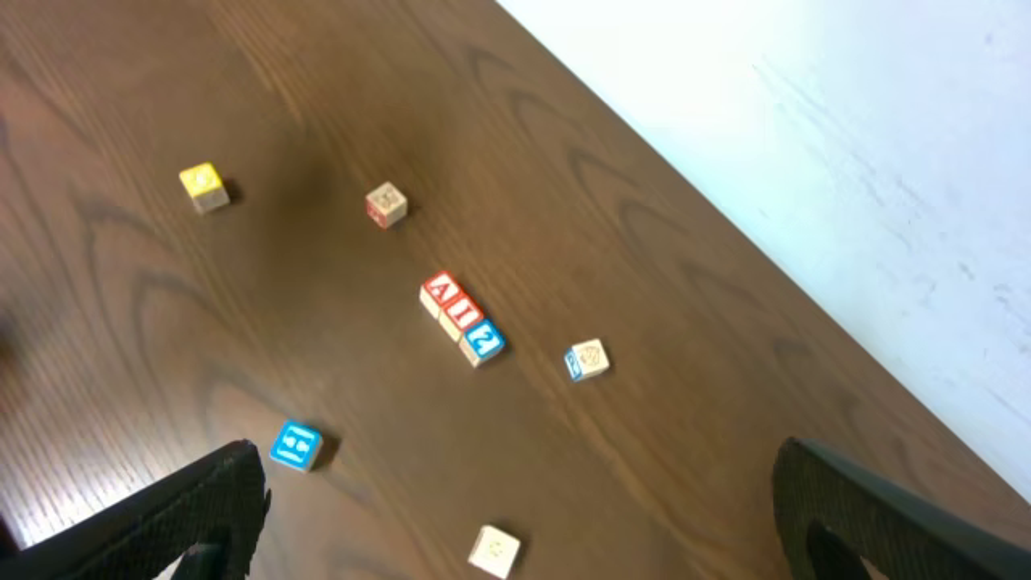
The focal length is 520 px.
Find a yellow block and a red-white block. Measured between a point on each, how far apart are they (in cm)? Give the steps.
Yellow block: at (202, 179), depth ~ 49.9 cm
Red-white block: at (442, 289), depth ~ 50.4 cm
Offset in the image plane ~ 25.4 cm
Depth offset = 50.4 - 49.9 = 0.5 cm
Total distance = sqrt(offset in the image plane**2 + depth offset**2) = sqrt(25.4**2 + 0.5**2) = 25.4 cm
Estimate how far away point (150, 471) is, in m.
0.42
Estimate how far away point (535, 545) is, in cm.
45.7
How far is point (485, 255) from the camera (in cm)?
56.6
